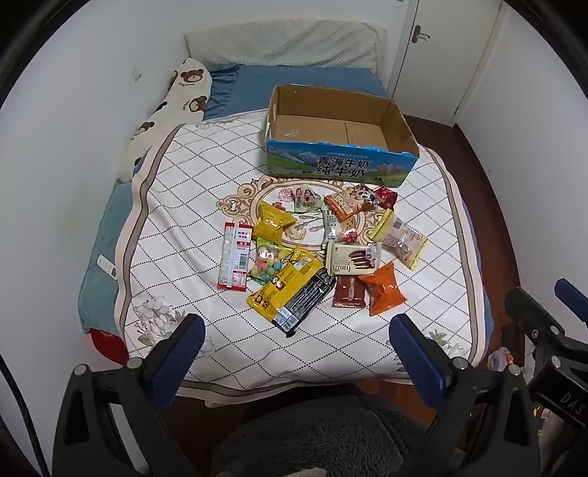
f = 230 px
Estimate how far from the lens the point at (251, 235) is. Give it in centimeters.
Maybe 45.0 centimeters.
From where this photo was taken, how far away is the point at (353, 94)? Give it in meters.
It's about 0.509 meters away.
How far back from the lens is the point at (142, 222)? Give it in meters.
Depth: 0.428 meters.
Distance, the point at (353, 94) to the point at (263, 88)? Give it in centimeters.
Roughly 107.2 centimeters.
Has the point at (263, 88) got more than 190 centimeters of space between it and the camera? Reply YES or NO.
NO
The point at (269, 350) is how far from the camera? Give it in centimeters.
The point at (269, 350) sits about 38.3 centimeters away.
